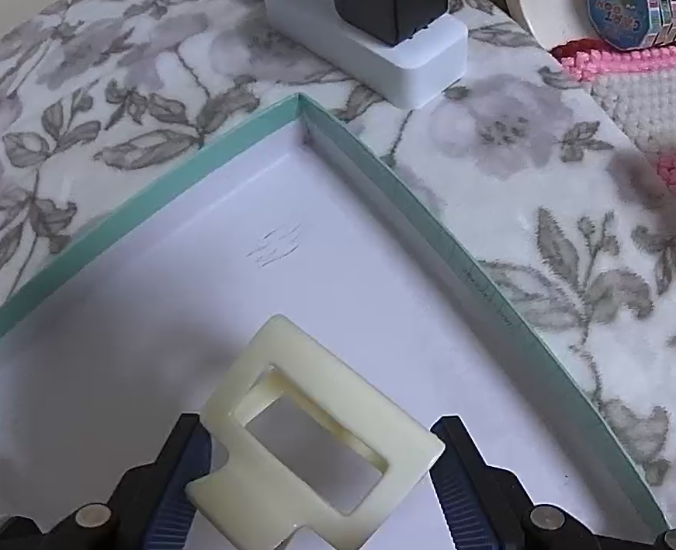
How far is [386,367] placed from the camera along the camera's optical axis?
0.573 feet

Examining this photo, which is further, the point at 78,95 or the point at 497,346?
the point at 78,95

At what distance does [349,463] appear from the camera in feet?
0.533

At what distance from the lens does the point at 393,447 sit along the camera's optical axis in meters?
0.098

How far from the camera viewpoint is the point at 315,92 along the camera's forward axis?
23.6cm

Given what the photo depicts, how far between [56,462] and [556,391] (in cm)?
20.8

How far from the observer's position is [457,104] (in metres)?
0.221

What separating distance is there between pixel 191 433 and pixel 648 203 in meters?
0.212

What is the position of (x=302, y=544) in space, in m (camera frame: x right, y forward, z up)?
(-0.012, 0.152, -0.097)

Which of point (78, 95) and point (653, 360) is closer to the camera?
point (653, 360)

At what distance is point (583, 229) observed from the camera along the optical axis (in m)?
0.188

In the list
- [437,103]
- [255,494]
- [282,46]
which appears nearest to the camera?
[255,494]

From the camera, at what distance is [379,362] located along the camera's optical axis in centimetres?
17.6

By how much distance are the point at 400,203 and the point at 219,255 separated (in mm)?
80

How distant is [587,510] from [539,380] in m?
0.055

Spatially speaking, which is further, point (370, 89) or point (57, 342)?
point (370, 89)

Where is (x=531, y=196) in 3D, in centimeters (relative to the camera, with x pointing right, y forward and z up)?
(8.5, 19.7, 3.5)

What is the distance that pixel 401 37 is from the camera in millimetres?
197

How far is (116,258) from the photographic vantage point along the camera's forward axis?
20.1cm

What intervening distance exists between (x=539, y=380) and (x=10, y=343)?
234 millimetres

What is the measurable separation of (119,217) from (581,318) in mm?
197

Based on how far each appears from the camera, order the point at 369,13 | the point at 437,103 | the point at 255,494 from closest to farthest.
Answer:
the point at 255,494 → the point at 369,13 → the point at 437,103

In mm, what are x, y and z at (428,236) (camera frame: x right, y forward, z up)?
(35, 182, 15)
